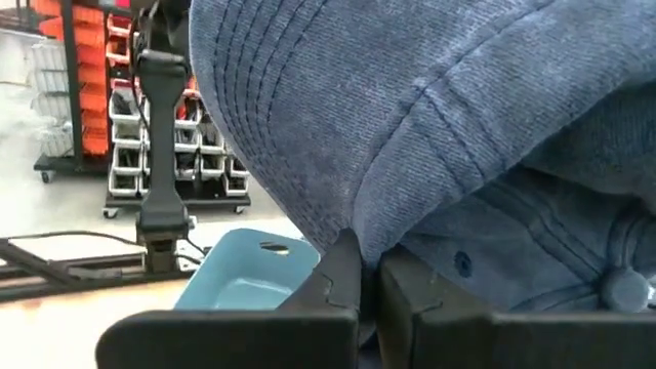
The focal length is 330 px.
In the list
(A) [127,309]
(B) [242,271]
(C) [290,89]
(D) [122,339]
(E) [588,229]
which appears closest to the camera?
(D) [122,339]

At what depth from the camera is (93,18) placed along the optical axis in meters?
1.845

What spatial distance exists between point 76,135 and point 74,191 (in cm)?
36.1

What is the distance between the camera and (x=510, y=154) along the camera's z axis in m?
0.074

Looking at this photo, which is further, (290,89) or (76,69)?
(76,69)

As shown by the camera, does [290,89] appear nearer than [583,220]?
Yes

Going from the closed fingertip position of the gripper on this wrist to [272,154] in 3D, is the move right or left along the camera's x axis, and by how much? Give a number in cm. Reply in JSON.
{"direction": "left", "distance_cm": 3.0}

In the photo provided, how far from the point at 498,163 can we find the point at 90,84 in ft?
8.294

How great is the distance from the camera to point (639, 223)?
117mm

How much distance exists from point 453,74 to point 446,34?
0.011 m

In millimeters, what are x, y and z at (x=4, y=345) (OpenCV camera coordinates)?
(-454, 223, 461)

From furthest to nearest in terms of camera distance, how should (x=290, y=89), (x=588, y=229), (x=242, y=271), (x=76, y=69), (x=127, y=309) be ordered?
(x=76, y=69)
(x=242, y=271)
(x=127, y=309)
(x=588, y=229)
(x=290, y=89)

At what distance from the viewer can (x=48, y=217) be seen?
185.4 centimetres

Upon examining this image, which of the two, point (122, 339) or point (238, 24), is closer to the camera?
point (122, 339)

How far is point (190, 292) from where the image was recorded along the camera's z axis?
50.3cm

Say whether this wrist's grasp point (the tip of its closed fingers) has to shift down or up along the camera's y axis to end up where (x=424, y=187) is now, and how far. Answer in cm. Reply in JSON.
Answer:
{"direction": "up", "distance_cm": 1.8}

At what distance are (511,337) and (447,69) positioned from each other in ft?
0.197

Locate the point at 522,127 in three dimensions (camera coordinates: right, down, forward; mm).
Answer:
(42, -13, 72)

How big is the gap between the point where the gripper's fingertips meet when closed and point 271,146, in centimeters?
4.4

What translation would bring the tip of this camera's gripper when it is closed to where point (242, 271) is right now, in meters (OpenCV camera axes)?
(-0.185, 0.151, 0.552)

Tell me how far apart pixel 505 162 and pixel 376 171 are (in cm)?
3.0

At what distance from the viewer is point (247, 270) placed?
664 millimetres

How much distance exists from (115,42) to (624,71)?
2.349m

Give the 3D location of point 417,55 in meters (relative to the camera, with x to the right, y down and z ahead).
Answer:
(0.021, -0.032, 0.080)

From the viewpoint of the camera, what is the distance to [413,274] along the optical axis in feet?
0.238

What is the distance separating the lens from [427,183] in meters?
0.079

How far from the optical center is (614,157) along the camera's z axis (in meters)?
0.108
